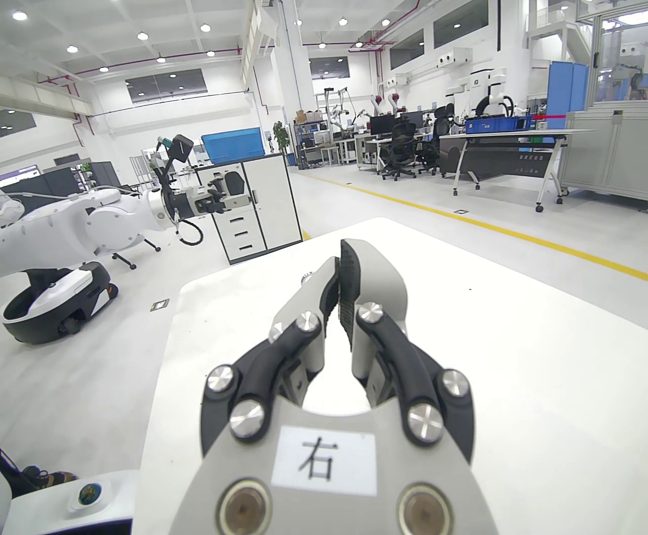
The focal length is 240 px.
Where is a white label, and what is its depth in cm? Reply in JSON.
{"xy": [314, 459], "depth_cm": 5.1}
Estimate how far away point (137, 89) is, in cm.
579.6
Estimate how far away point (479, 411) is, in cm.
23.0
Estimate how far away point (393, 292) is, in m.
0.098
